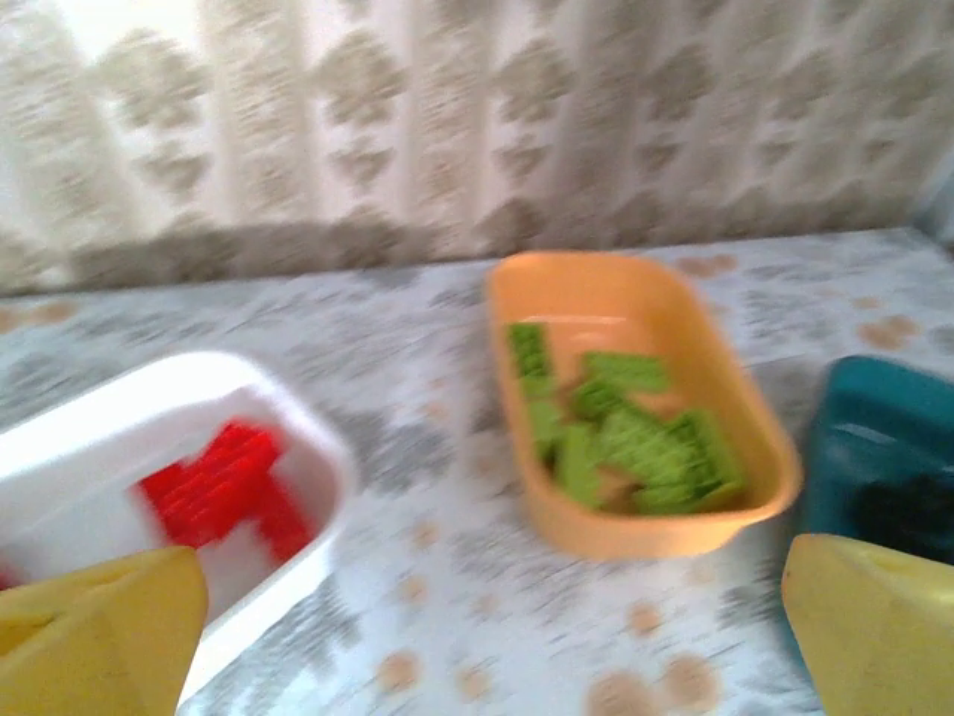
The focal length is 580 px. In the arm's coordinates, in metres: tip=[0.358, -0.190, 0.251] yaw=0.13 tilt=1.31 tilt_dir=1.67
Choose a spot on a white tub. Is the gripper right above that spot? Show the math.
White tub: at (70, 461)
Spot straight below the gripper: below the picture
Error right in the picture ≈ -0.211 m
Error up in the picture ≈ 0.157 m
Picture right, in the arm's axes = (cos(yaw), sin(yaw)) = (cos(0.13), sin(0.13)) = (0.992, 0.130)
Picture up, in the arm's axes = (-sin(yaw), cos(yaw)) = (-0.130, 0.992)
Move = error right * picture right + error up * picture up = -0.211 * (0.992, 0.130) + 0.157 * (-0.130, 0.992) = (-0.230, 0.128) m
Target = tip + move = (0.358, -0.190) + (-0.230, 0.128) = (0.128, -0.062) m
Length of the move = sqrt((-0.230)^2 + 0.128^2) = 0.263 m
Lined up (within 0.02 m)? 0.263 >= 0.02, so no
